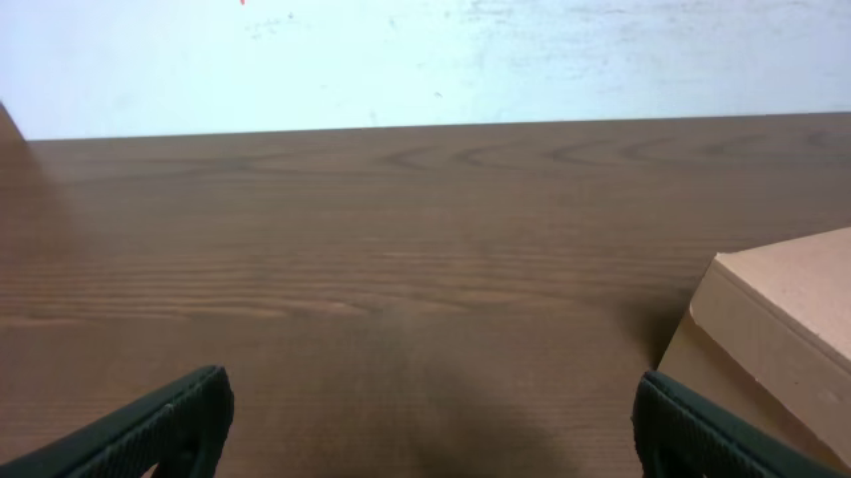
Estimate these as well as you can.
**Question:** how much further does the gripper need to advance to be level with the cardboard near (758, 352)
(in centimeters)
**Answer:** approximately 8.4 centimeters

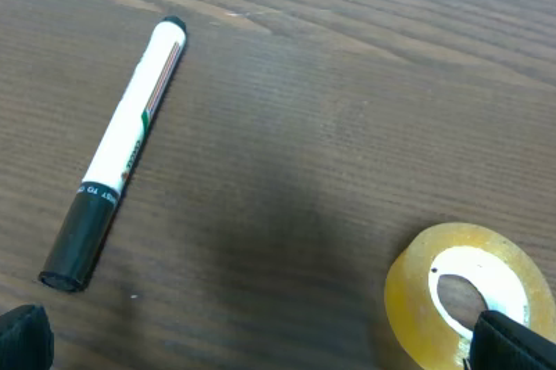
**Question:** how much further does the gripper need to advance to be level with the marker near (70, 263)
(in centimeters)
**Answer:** approximately 5.6 centimeters

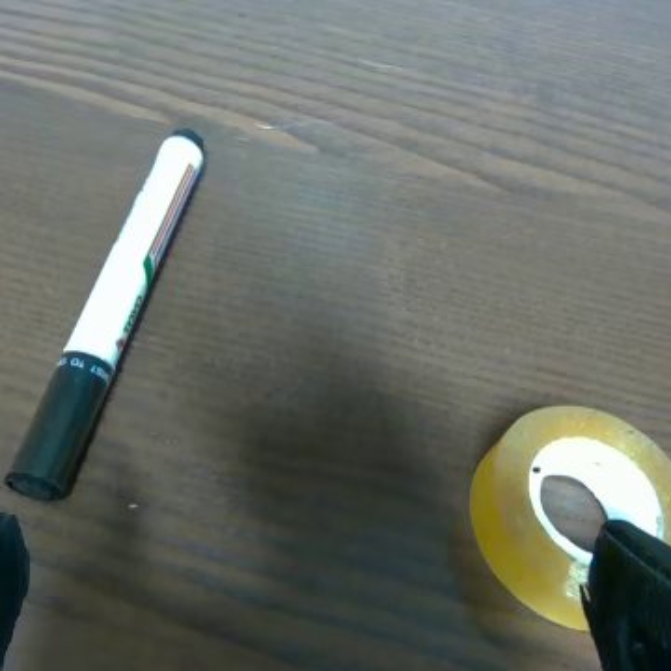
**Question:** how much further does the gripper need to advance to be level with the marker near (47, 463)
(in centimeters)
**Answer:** approximately 5.5 centimeters

